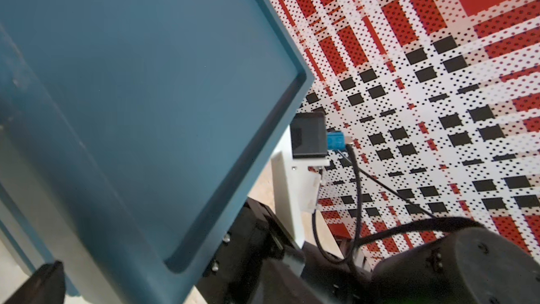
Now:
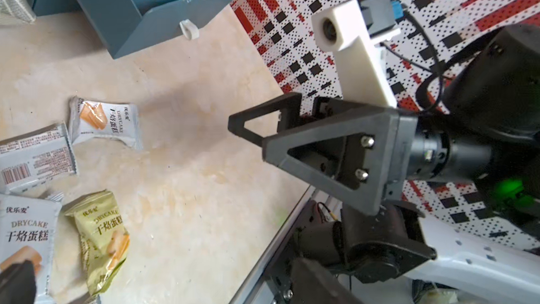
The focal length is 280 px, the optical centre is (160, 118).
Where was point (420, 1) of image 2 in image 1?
[488, 132]
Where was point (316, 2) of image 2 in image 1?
[358, 96]
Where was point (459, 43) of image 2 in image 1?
[525, 187]
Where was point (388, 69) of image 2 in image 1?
[431, 187]
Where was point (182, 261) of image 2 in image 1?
out of view
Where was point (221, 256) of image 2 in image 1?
out of view
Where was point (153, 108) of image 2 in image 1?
out of view
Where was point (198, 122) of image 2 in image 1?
hidden
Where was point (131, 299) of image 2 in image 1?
out of view
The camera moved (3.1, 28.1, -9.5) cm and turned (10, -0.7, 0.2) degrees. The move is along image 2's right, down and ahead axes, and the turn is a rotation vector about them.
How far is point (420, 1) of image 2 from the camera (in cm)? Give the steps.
Match in image 1: (488, 132)
Lens distortion: small, but non-square pixels can throw off triangulation
Depth ≈ 49.2 cm
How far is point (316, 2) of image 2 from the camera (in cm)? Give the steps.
Match in image 1: (358, 96)
Lens distortion: small, but non-square pixels can throw off triangulation
Depth ≈ 59.9 cm
